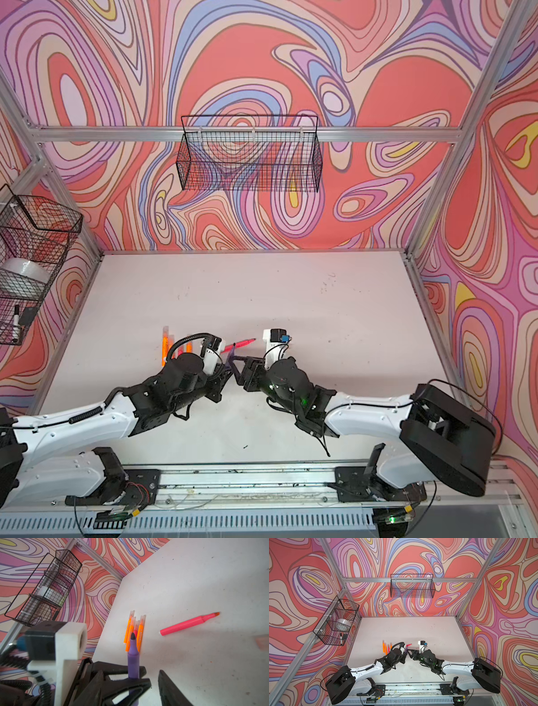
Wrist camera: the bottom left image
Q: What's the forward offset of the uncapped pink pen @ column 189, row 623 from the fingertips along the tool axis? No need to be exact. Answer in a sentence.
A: Along where the gripper points, the separation between its tips and the uncapped pink pen @ column 189, row 623 is 113 millimeters.
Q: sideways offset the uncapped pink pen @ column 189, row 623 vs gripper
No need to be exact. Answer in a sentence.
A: The left/right displacement of the uncapped pink pen @ column 189, row 623 relative to the tool tip is 131 millimeters right.
